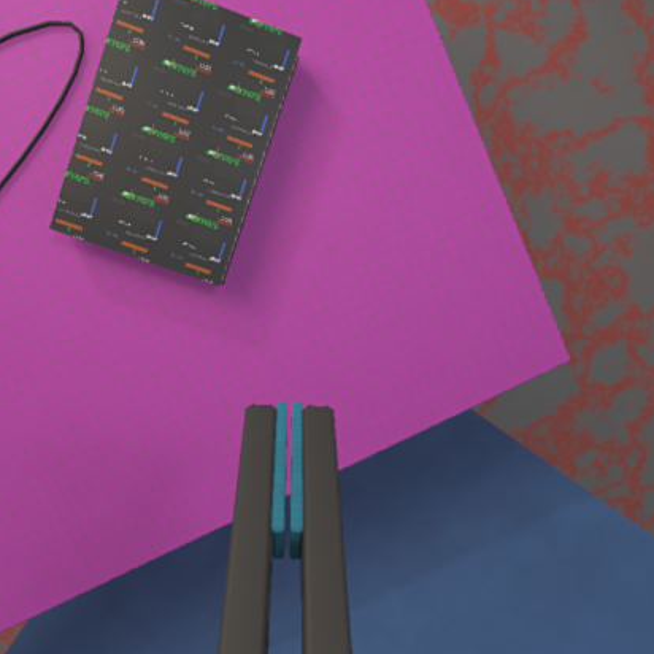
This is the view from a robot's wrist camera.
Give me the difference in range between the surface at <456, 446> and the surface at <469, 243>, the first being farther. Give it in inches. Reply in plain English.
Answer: The distance from the camera to the surface at <456, 446> minus the distance to the surface at <469, 243> comes out to 13.2 inches.
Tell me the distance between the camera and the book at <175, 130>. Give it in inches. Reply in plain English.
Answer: The book at <175, 130> sits 11.8 inches from the camera.
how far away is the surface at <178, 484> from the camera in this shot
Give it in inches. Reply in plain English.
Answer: Seen from the camera, the surface at <178, 484> lies at a depth of 14.6 inches.
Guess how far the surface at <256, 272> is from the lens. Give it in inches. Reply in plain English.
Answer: Measured from the camera, the surface at <256, 272> is 13.9 inches away.
